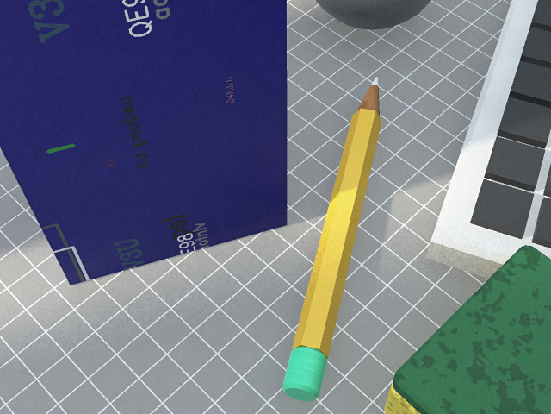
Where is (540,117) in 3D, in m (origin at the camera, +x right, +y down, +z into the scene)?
(0.089, -0.030, 0.246)

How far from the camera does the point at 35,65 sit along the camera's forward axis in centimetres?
15.9

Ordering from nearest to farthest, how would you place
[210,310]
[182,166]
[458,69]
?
[182,166], [210,310], [458,69]

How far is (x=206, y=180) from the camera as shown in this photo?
0.688 ft

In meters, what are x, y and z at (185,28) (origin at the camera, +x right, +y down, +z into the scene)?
(-0.020, -0.040, 0.164)

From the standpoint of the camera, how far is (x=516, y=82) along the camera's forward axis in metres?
0.26

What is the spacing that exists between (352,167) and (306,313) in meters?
0.06

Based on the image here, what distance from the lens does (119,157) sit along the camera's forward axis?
7.50 inches

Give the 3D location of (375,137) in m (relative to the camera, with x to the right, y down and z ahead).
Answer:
(0.035, -0.024, 0.256)

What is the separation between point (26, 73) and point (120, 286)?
90 millimetres

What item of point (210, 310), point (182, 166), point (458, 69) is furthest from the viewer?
point (458, 69)

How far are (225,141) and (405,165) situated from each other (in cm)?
8.3

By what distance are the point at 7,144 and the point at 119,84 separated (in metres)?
0.03

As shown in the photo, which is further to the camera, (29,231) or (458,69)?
(458,69)

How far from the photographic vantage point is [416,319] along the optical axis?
223 millimetres

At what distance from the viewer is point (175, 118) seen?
7.30 inches

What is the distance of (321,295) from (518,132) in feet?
0.29

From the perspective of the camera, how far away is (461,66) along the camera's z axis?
28.4 centimetres

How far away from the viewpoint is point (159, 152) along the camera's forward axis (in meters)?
0.19

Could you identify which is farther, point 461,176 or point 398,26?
point 398,26

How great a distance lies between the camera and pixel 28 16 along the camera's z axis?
14.8 centimetres

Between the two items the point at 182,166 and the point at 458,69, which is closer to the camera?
the point at 182,166

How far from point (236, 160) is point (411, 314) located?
7.2cm
